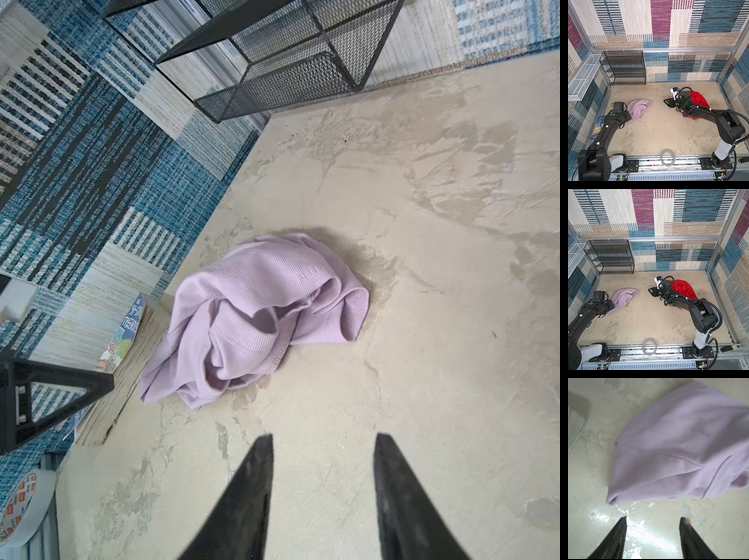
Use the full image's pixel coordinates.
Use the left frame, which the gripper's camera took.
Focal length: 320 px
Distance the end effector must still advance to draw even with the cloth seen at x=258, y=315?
17.9 cm.
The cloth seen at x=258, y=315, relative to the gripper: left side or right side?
Left.
